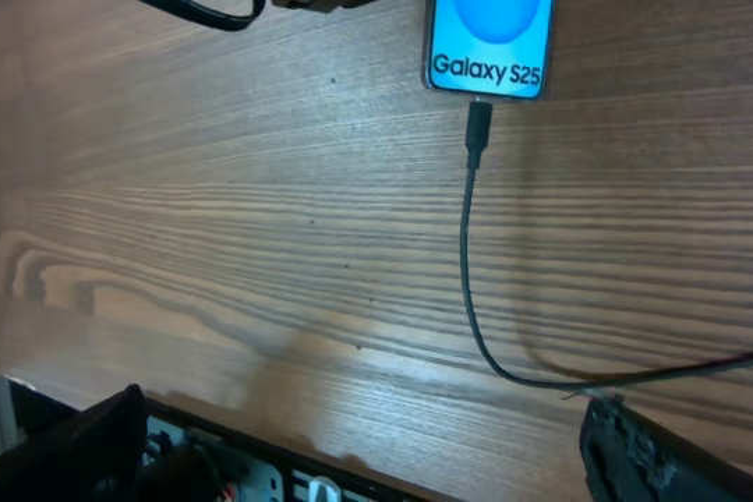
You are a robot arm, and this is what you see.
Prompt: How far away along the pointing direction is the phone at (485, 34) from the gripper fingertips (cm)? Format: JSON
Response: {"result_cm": 17.2}

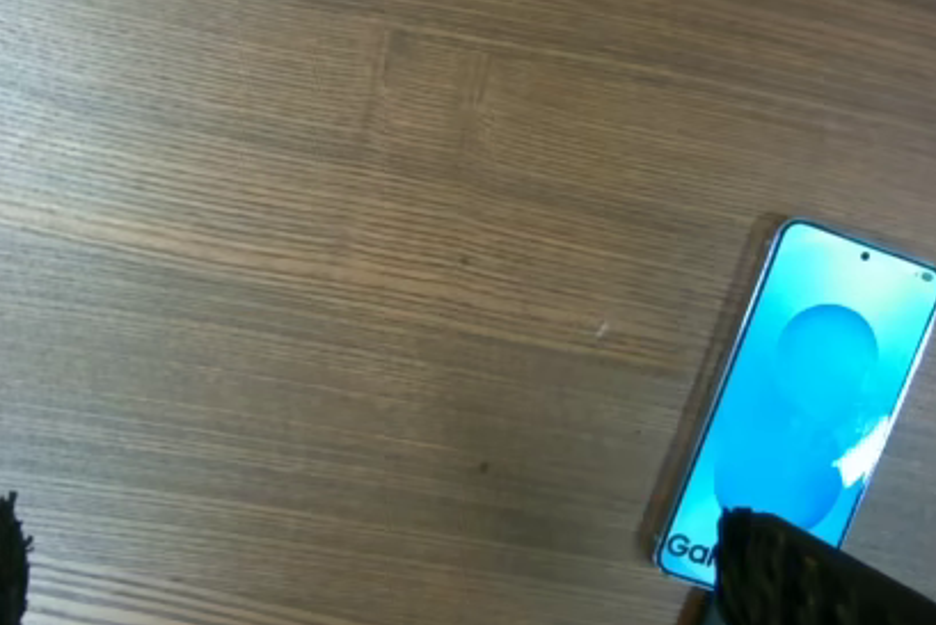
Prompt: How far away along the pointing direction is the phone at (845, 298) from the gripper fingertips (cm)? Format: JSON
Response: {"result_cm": 17.9}

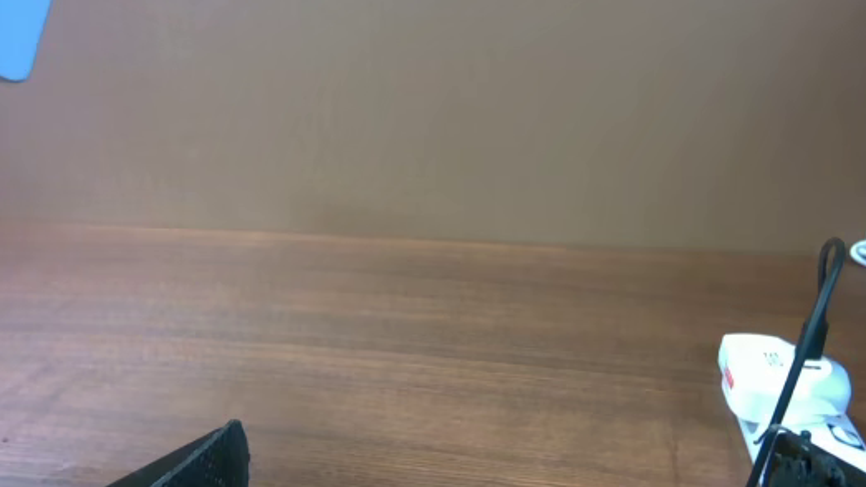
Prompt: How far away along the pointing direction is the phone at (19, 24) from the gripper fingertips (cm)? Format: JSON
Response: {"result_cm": 17.9}

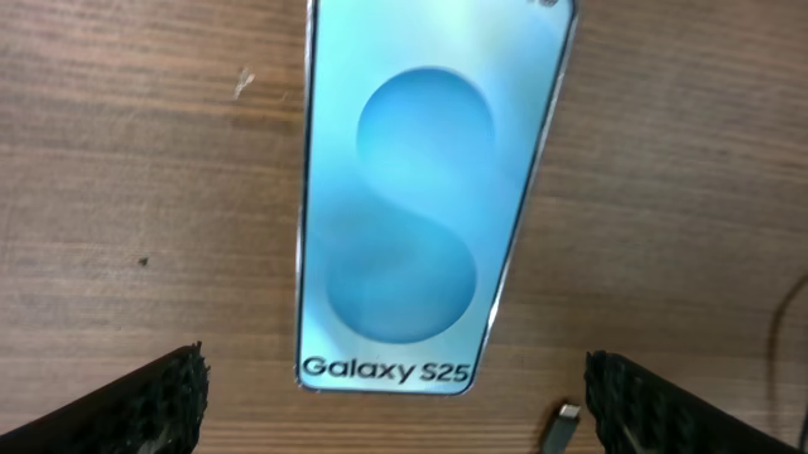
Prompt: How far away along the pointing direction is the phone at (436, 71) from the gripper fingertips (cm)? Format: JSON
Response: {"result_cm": 5.0}

